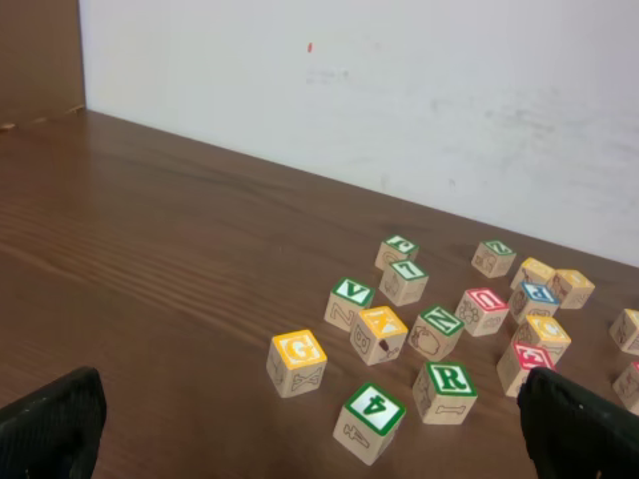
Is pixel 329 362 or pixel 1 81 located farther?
pixel 1 81

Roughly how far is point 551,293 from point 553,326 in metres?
0.058

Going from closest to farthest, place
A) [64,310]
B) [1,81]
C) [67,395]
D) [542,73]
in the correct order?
[67,395] < [64,310] < [542,73] < [1,81]

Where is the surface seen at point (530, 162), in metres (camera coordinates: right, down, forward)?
(0.270, -0.098, 0.559)

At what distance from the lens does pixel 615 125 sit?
0.516m

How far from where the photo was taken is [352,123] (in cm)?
59.3

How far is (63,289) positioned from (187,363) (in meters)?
0.125

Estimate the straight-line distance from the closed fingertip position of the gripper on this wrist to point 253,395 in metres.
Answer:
0.211

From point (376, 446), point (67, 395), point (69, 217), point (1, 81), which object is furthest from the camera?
point (1, 81)

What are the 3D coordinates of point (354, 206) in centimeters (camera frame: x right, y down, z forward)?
(4.6, -4.3, 56.9)

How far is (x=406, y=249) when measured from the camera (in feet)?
1.432

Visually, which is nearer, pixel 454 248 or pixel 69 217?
pixel 69 217

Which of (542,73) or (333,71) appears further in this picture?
(333,71)

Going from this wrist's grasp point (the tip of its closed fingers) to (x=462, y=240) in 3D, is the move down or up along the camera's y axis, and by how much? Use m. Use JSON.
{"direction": "up", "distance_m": 0.033}

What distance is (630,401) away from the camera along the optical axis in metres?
0.347

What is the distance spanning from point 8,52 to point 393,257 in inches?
21.71

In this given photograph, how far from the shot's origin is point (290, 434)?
0.271 metres

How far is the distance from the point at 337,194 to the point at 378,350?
0.990 feet

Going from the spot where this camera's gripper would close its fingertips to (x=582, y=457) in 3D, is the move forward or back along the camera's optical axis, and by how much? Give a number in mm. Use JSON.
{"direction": "back", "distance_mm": 18}

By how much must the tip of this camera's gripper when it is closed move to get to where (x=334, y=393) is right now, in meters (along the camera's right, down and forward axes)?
(0.014, 0.075, 0.210)

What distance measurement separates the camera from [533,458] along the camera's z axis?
9.3 cm

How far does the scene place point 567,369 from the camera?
377 mm

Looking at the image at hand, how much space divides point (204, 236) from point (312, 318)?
151 millimetres

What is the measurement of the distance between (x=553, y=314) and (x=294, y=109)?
40.8 centimetres

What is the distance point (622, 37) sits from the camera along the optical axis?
18.79 inches

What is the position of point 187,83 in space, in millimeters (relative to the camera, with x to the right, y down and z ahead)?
(-194, -229, 628)

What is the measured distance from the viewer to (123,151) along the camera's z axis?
57.5cm
